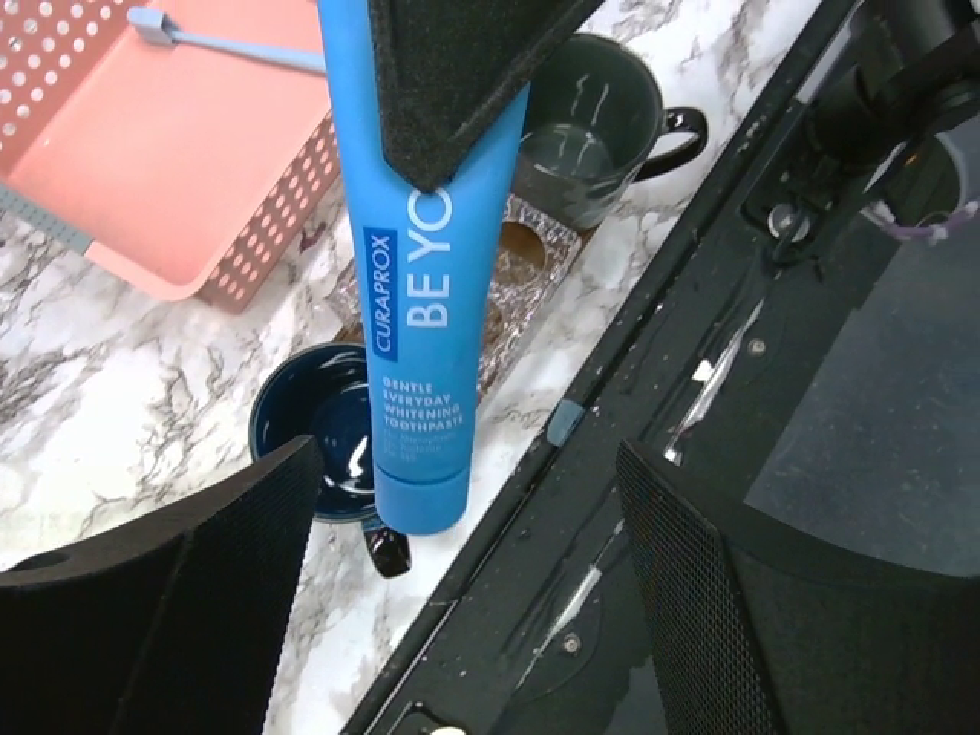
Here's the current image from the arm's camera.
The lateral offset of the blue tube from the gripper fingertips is 9 mm left.
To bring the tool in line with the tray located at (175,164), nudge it left.
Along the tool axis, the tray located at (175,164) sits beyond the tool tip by 304 mm.
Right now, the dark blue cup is 212 mm from the gripper tips.
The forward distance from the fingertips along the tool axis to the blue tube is 24 mm.
